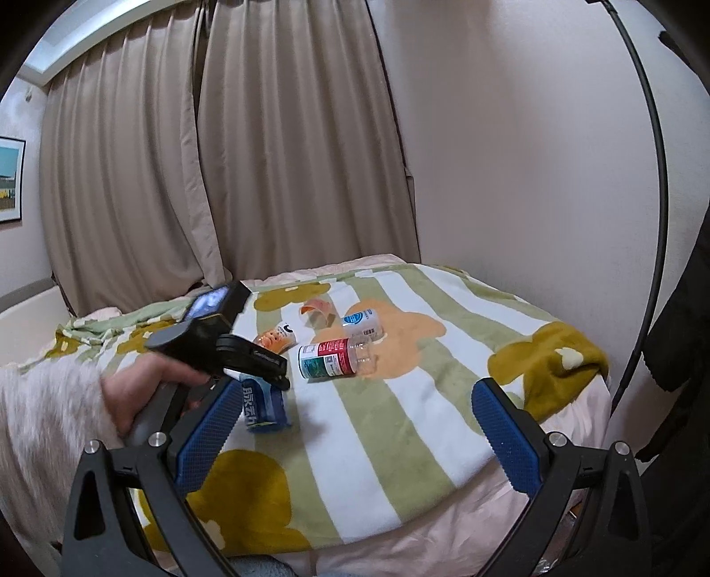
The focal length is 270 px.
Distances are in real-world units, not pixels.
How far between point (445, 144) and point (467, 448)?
1023 mm

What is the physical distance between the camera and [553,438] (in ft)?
0.20

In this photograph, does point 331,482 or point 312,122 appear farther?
point 312,122

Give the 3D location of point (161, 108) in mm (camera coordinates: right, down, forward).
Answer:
(-946, -912, 820)

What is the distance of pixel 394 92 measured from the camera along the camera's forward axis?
110.5 centimetres

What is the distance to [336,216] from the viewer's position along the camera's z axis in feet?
4.16

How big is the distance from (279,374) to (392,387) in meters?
0.18

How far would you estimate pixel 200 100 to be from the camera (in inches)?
35.90

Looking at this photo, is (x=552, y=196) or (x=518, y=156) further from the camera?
(x=518, y=156)

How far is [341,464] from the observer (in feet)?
0.88

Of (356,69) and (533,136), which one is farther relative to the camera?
(356,69)

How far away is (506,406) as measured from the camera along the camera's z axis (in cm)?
8.4

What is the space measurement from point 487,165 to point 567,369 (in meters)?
0.69

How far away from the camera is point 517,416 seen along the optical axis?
0.255 ft

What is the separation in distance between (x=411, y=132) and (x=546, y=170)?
0.76 meters

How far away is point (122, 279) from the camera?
0.98m

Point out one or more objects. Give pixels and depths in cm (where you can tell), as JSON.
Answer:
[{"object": "fluffy pale sleeve", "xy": [45, 426]}, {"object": "orange patterned cup", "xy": [275, 340], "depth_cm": 54.7}, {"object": "striped blanket", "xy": [400, 422], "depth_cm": 31.4}]

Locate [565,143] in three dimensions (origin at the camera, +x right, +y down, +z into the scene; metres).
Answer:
(0.511, -0.372, 0.433)
